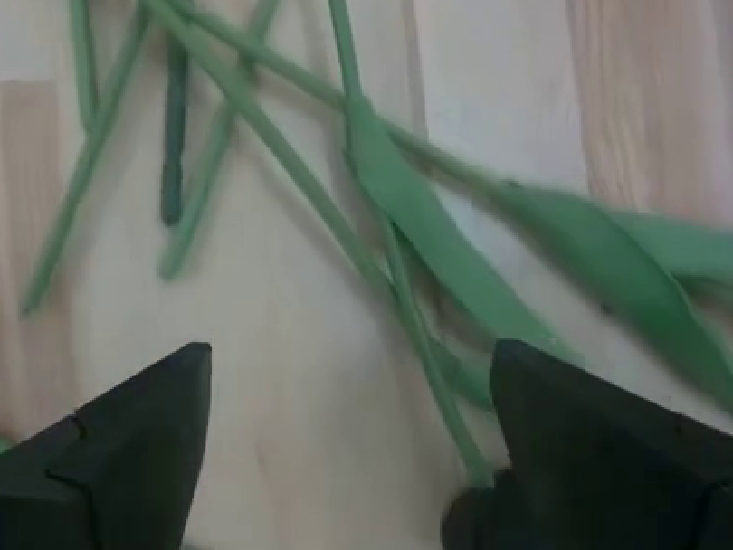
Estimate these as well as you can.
In this image, the depth of the surface at column 290, row 411 is roughly six inches.
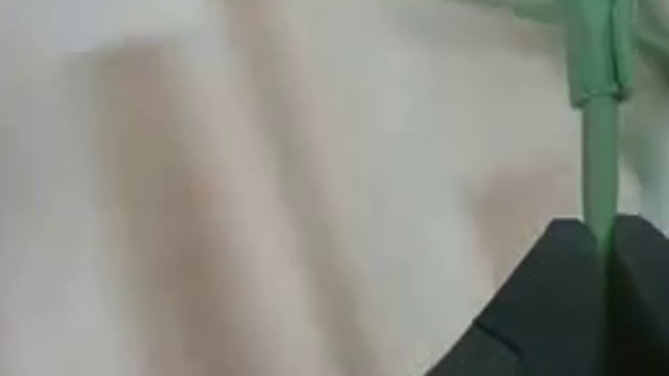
In this image, the depth of the surface at column 626, row 208 is roughly eight inches.
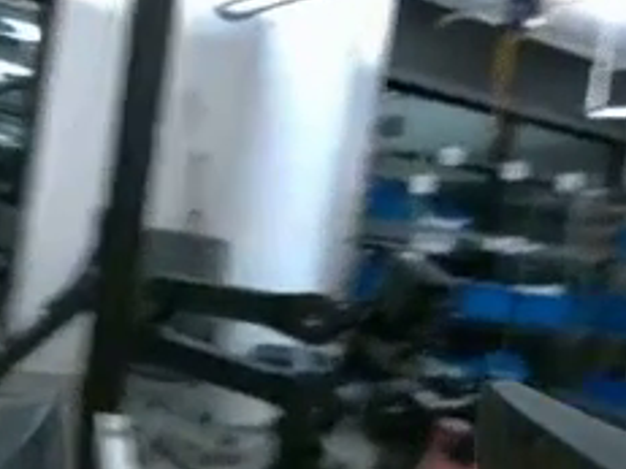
In this image, the depth of the surface at column 329, row 20 is roughly one hundred seventy-seven inches.
